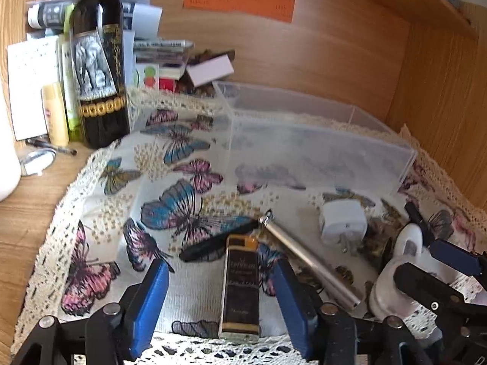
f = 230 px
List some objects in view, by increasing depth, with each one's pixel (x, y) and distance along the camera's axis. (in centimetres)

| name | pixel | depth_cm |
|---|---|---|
| silver metal tube | [345, 294] | 13.4 |
| black pen | [197, 251] | 16.4 |
| white power adapter | [343, 223] | 16.7 |
| clear plastic box | [293, 140] | 20.2 |
| beige tube | [54, 109] | 24.1 |
| black pen | [35, 142] | 27.5 |

